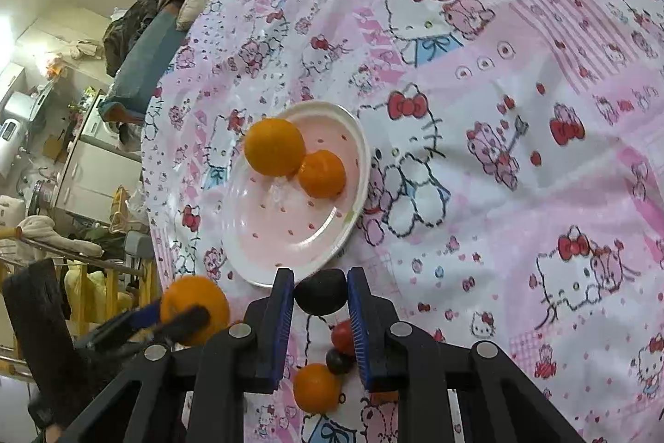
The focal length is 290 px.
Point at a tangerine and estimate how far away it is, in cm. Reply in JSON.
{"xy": [274, 142], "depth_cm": 28.2}
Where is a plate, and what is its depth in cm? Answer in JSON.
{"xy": [274, 227], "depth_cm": 30.9}
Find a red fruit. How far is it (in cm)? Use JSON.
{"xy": [343, 342], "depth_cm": 19.5}
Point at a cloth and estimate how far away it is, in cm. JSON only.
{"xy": [528, 217], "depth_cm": 15.5}
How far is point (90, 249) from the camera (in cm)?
107.8
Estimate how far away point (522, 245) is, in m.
0.152
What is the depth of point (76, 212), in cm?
173.2
